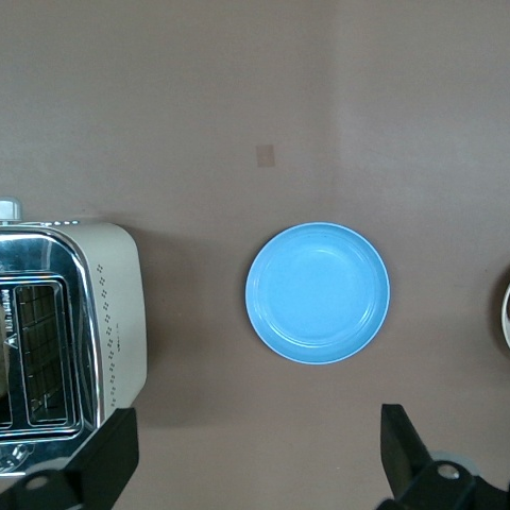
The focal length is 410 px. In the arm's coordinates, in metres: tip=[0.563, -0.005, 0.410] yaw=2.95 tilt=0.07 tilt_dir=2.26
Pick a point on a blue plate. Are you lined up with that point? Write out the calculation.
Blue plate: pixel (317, 296)
Spot straight below the gripper: (265, 266)
Gap right in the image ≈ 0.072 m
Gap up in the image ≈ -0.046 m
Image right, in the arm's axes = (cos(yaw), sin(yaw)) = (cos(2.95), sin(2.95)) = (-0.982, 0.190)
Image up, in the arm's axes = (-sin(yaw), cos(yaw)) = (-0.190, -0.982)
Move = gap right × image right + gap up × image up = 0.072 × (-0.982, 0.190) + (-0.046) × (-0.190, -0.982) = (-0.062, 0.059) m
New position = tip + move = (0.563, -0.005) + (-0.062, 0.059) = (0.501, 0.054) m
Distance to move = √((-0.062)² + 0.059²) = 0.086 m
Lined up (within 0.02 m)? 0.086 ≥ 0.02, so no
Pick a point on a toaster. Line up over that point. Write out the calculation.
Toaster: pixel (64, 278)
Spot straight below the gripper: (265, 266)
Gap right in the image ≈ -0.189 m
Gap up in the image ≈ 0.019 m, after correcting for the viewing angle (in raw pixels, the point is below the landing spot)
Image right, in the arm's axes = (cos(yaw), sin(yaw)) = (cos(2.95), sin(2.95)) = (-0.982, 0.190)
Image up, in the arm's axes = (-sin(yaw), cos(yaw)) = (-0.190, -0.982)
Move = gap right × image right + gap up × image up = -0.189 × (-0.982, 0.190) + 0.019 × (-0.190, -0.982) = (0.182, -0.055) m
New position = tip + move = (0.563, -0.005) + (0.182, -0.055) = (0.745, -0.060) m
Distance to move = √(0.182² + (-0.055)²) = 0.190 m
Lined up already (within 0.02 m)? 0.190 ≥ 0.02, so no
